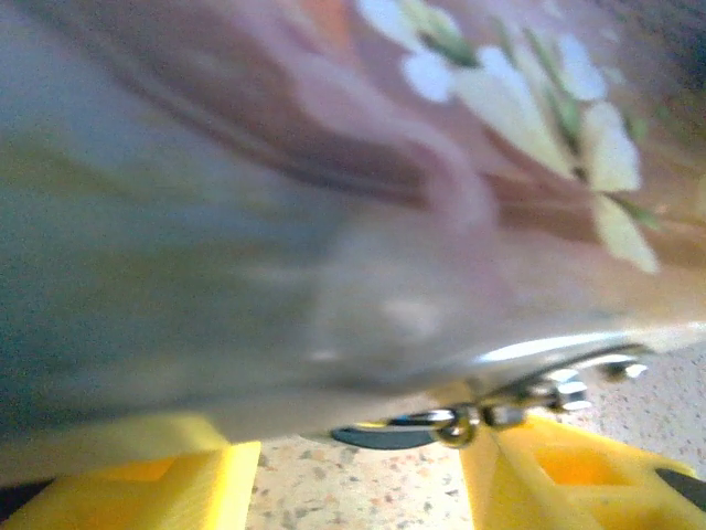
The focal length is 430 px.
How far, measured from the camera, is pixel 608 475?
6.4 cm

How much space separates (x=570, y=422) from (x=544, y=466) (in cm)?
9.3

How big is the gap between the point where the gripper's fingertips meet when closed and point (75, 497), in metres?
0.053

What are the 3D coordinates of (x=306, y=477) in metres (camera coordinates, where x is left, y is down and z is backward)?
(0.011, 0.051, -0.102)

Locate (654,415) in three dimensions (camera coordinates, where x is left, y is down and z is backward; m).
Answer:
(-0.120, 0.060, -0.169)

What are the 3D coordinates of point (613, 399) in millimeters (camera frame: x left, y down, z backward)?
(-99, 51, -162)

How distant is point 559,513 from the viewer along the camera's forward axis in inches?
2.09

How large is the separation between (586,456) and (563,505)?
1.8 cm

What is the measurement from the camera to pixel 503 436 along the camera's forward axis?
7.2 centimetres

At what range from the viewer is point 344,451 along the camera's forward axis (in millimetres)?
108

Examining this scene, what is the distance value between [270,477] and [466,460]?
0.044 metres

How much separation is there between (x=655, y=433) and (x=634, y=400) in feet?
0.049

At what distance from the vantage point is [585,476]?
0.070 metres

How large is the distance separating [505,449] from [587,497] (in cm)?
1.4

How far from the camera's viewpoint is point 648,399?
0.171 m

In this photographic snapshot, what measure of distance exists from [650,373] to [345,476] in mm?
145

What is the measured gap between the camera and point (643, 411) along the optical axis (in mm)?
167

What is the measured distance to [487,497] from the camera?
7.6cm

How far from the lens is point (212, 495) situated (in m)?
0.066

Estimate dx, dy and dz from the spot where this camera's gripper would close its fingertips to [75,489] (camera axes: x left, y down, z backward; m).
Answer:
(0.039, -0.004, 0.035)
